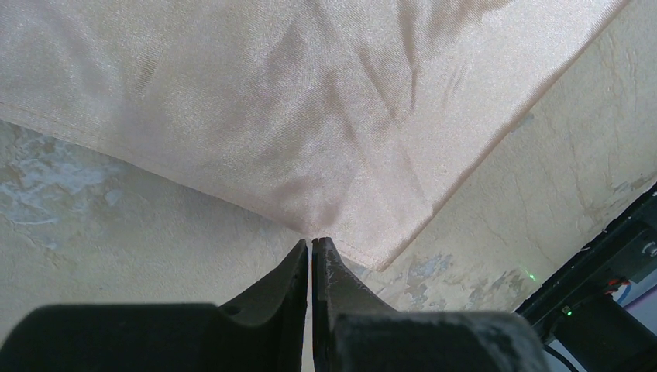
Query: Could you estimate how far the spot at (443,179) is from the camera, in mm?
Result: 183 millimeters
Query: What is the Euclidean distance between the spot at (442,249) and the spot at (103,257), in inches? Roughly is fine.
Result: 7 inches
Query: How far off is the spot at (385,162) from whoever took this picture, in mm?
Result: 163 millimeters
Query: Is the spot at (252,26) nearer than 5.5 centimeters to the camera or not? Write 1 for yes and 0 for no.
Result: 0
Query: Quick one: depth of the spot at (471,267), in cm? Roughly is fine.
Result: 25 centimeters
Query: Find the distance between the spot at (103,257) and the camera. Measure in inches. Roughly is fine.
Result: 6 inches
